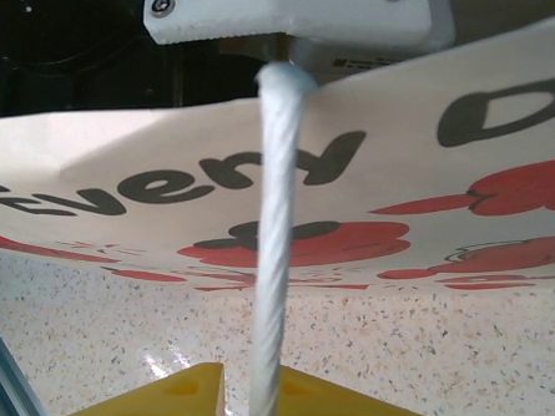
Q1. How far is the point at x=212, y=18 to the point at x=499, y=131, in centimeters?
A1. It's about 7.3 centimeters.

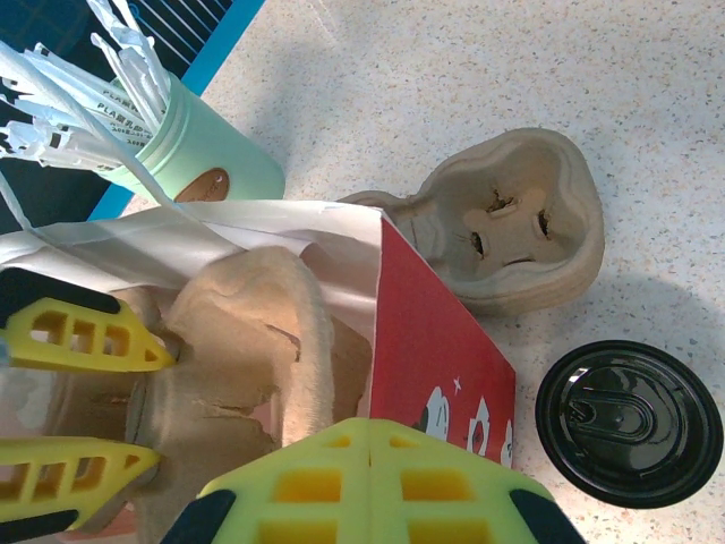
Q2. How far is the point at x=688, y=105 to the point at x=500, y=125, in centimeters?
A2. It's about 13.8 centimeters.

